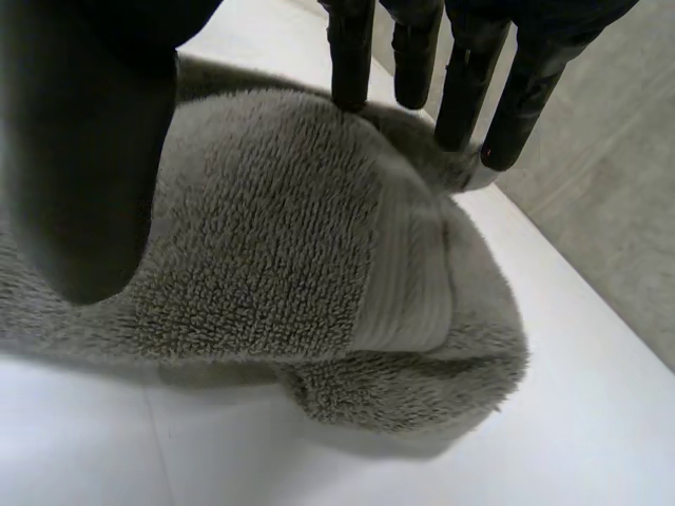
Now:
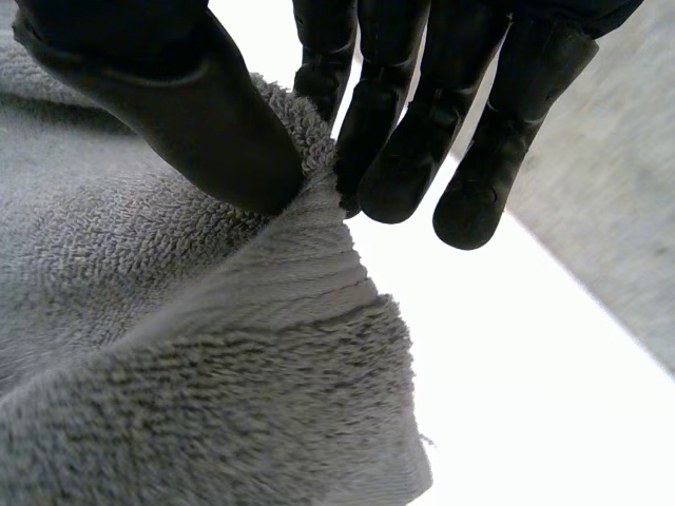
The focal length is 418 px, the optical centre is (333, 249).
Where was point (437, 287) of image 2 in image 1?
[595, 478]
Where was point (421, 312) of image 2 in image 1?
out of view
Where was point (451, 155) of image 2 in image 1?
[588, 282]
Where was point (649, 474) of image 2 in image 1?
out of view
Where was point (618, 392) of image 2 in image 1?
out of view
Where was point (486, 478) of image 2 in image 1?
out of view
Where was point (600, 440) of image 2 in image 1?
out of view
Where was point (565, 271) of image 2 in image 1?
out of view
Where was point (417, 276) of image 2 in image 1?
[565, 455]
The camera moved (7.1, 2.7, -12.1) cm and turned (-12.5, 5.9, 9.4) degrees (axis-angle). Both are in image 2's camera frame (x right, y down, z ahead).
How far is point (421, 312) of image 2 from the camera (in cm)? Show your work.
Same point in image 1: out of view, so can't triangulate
Depth by eye ≈ 47.4 cm
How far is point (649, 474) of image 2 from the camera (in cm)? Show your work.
Same point in image 1: out of view, so can't triangulate
Depth by eye ≈ 45.5 cm
